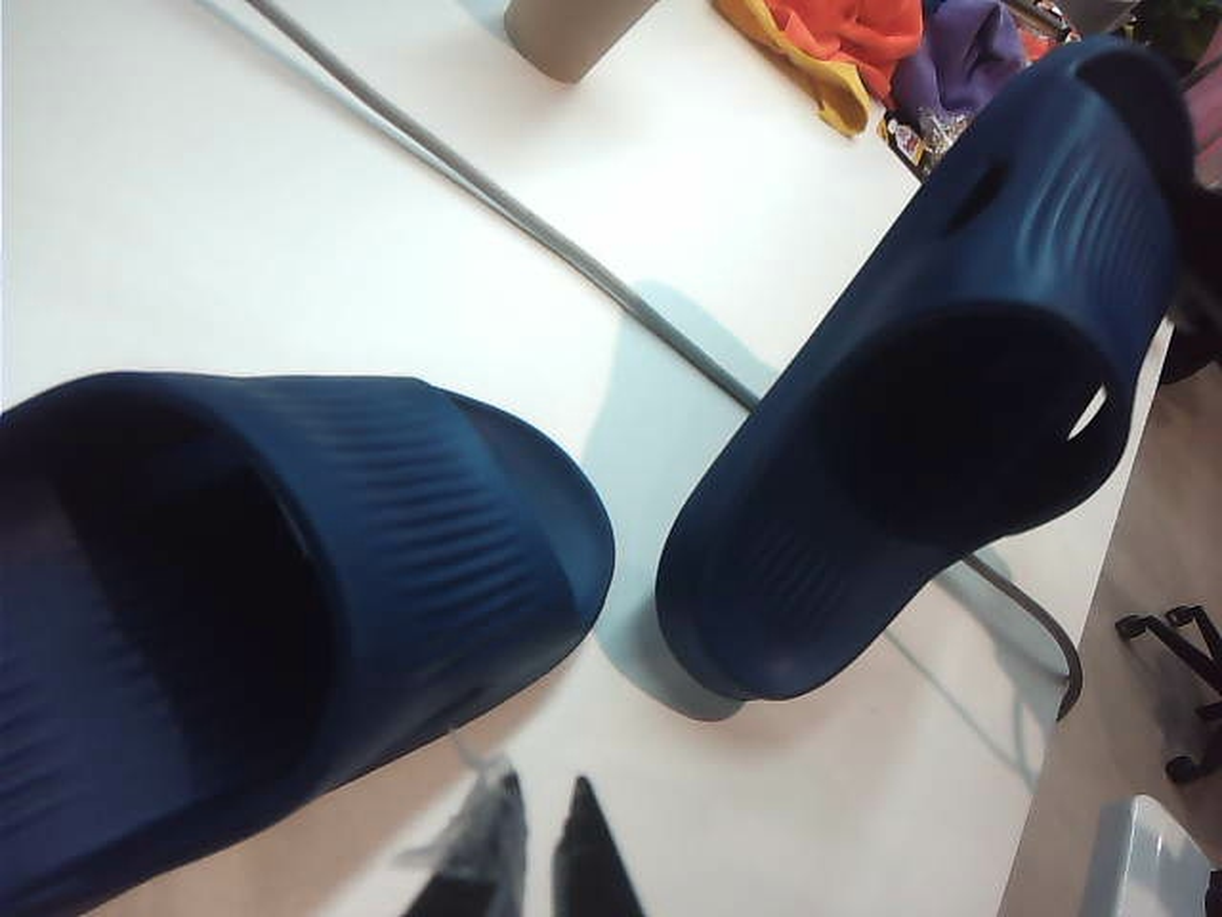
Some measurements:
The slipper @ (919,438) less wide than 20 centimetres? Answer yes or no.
Yes

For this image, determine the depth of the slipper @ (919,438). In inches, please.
12.9

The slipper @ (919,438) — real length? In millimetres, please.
273

